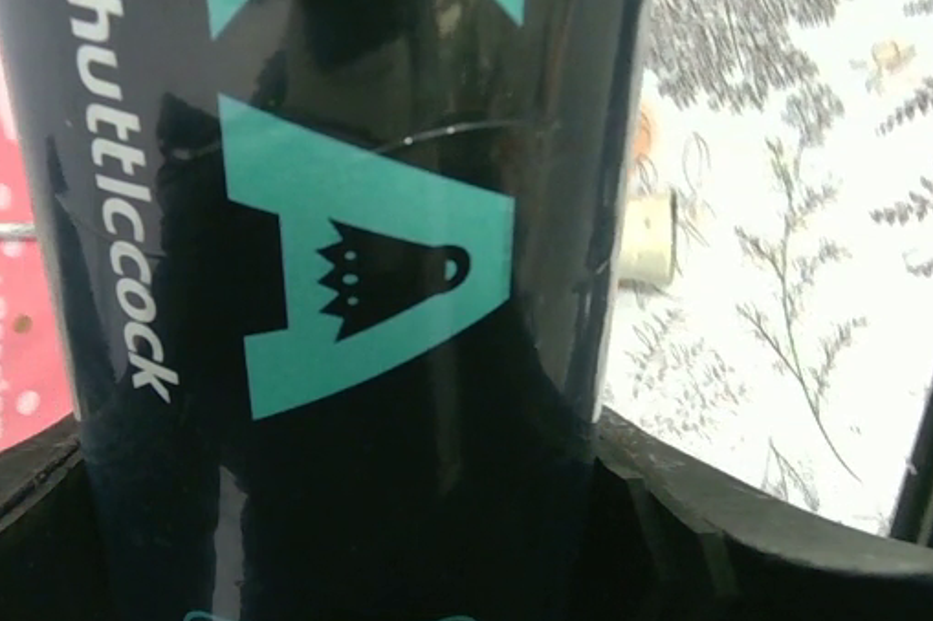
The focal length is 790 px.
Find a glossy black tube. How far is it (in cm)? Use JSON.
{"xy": [321, 28], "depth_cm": 5.6}
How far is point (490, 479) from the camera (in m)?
0.077
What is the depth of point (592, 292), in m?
0.077
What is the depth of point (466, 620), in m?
0.083
